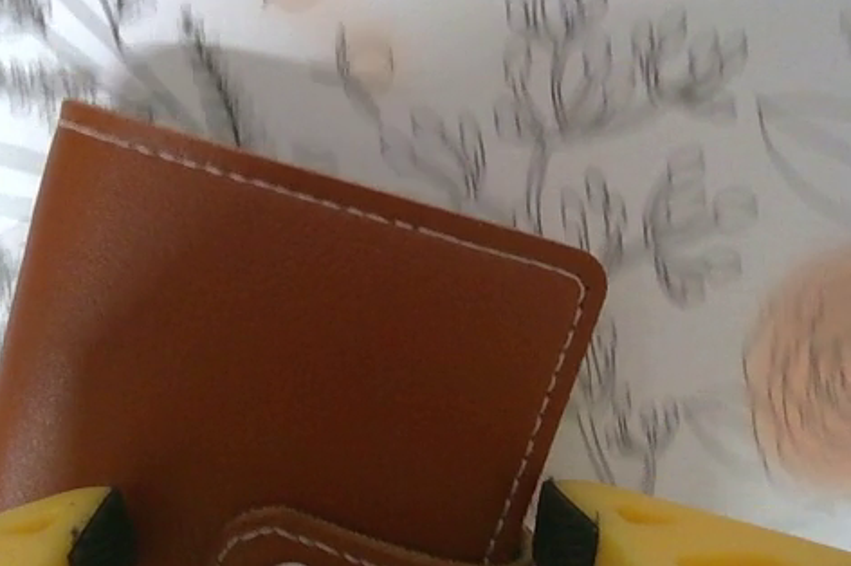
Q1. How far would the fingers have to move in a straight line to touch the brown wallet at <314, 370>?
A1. approx. 22 mm

